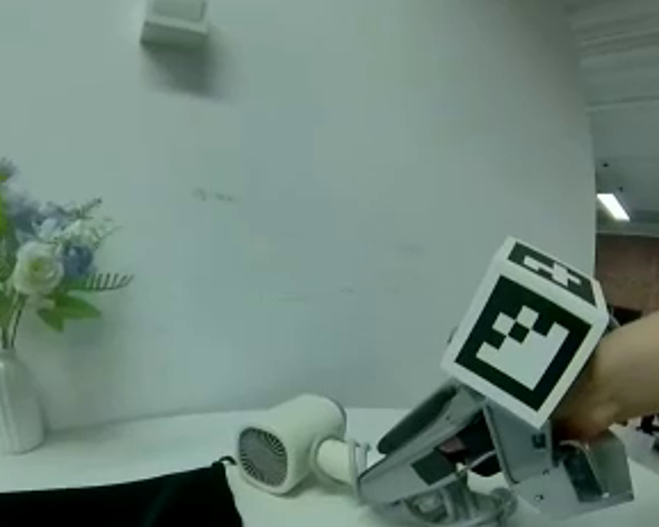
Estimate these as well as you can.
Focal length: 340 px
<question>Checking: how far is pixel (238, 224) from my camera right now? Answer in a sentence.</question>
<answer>It's about 52.3 cm away.</answer>
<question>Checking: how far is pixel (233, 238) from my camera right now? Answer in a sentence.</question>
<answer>It's about 51.7 cm away.</answer>
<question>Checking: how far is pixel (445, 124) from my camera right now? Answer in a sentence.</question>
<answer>It's about 84.1 cm away.</answer>
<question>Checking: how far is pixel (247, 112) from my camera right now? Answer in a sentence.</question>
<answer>It's about 54.7 cm away.</answer>
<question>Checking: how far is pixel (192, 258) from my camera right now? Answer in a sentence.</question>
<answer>It's about 47.7 cm away.</answer>
